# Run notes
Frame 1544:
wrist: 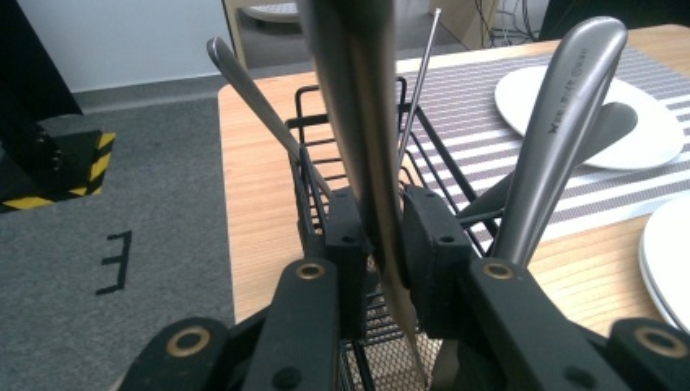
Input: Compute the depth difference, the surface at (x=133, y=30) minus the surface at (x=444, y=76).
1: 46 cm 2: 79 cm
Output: 2
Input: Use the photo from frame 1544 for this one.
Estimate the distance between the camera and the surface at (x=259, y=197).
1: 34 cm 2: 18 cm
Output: 1
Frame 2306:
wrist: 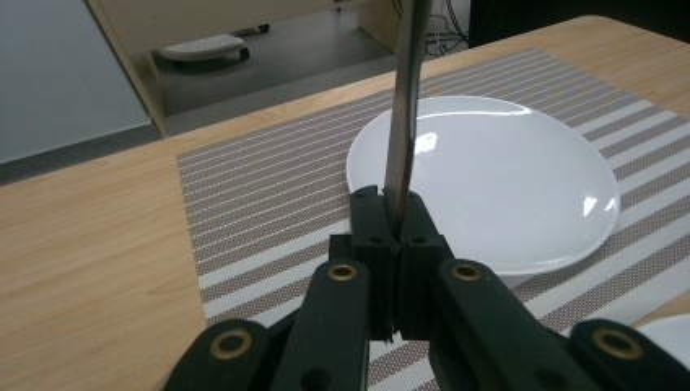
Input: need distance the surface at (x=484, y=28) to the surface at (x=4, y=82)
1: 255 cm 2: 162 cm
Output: 2
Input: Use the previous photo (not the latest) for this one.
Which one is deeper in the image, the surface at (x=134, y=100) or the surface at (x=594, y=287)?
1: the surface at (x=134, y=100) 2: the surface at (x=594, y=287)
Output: 1
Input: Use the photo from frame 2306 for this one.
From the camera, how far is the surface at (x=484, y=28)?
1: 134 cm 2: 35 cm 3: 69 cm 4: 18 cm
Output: 1
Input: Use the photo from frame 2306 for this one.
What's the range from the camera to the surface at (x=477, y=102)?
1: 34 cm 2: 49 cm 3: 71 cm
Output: 1
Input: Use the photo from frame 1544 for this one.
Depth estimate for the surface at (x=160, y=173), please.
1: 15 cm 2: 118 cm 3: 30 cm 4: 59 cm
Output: 2
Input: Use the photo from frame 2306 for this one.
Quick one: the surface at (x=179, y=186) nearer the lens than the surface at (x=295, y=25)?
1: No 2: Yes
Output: 2
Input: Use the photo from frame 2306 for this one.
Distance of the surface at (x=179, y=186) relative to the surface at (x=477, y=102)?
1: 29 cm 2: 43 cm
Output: 1
